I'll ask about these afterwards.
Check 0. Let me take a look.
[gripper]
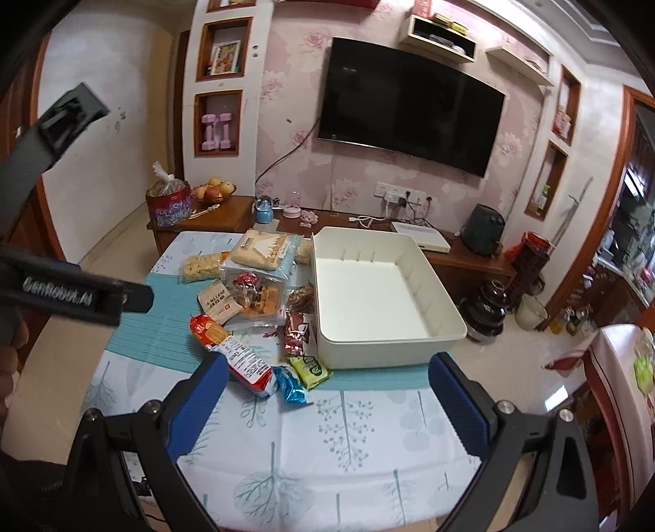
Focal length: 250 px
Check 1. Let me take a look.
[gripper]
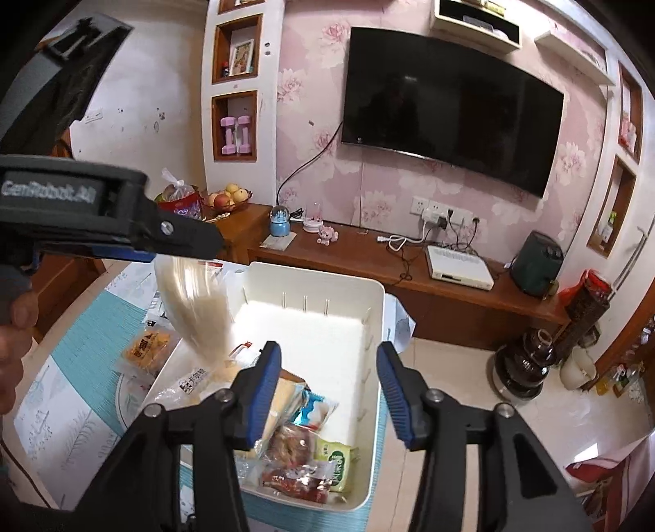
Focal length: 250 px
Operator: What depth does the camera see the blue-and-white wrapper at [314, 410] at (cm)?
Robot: 27.7
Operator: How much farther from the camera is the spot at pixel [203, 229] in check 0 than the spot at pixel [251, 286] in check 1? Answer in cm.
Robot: 59.6
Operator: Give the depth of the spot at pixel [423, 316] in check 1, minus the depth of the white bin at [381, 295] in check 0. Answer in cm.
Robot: 58.5
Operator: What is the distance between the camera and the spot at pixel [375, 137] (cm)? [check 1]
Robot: 99.4
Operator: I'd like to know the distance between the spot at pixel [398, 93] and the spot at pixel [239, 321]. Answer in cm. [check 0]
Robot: 133.8
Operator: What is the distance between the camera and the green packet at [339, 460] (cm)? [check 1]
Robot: 22.4
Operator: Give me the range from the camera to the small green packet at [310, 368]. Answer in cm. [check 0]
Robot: 35.2
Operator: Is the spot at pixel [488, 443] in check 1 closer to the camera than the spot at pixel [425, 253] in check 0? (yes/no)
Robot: Yes.
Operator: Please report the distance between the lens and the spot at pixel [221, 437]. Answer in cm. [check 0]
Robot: 26.0
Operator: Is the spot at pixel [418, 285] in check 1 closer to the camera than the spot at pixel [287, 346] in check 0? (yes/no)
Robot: No.
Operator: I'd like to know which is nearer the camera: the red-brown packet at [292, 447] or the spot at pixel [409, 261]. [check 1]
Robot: red-brown packet at [292, 447]
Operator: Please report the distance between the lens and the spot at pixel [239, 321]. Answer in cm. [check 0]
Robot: 39.2
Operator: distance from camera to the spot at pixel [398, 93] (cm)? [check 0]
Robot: 101.7
